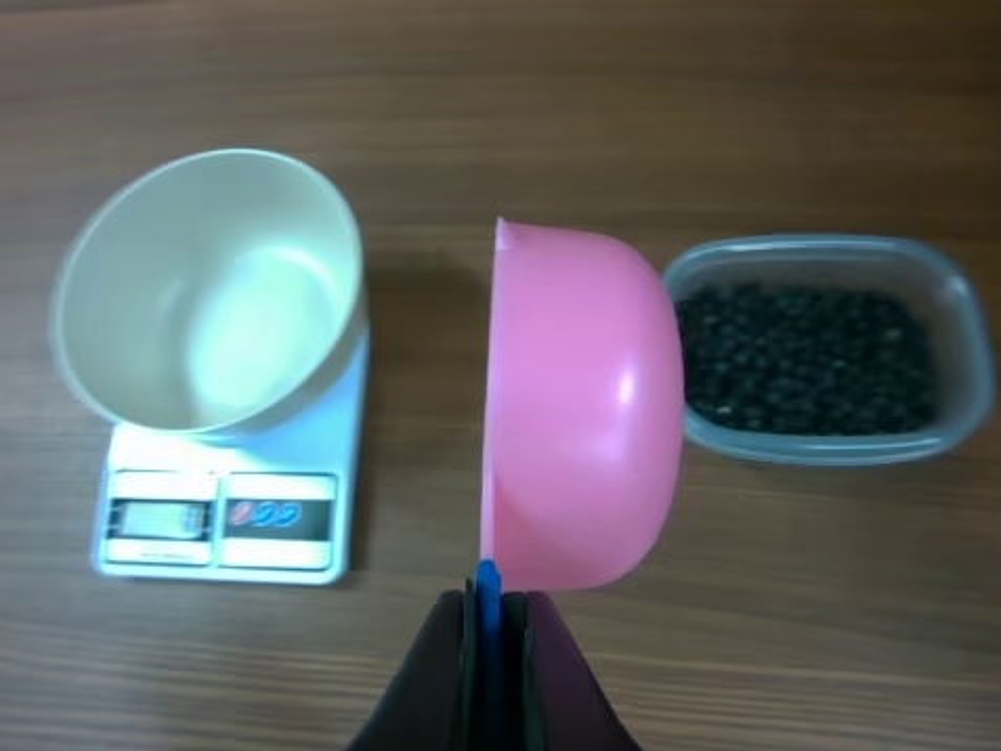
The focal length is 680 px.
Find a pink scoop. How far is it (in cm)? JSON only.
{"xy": [584, 399], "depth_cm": 9.0}
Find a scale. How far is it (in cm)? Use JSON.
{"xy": [217, 512], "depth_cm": 39.8}
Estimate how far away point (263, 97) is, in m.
0.53
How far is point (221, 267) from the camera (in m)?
0.43
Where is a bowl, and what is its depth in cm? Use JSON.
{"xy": [206, 301], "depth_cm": 42.4}
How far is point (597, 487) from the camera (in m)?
0.09
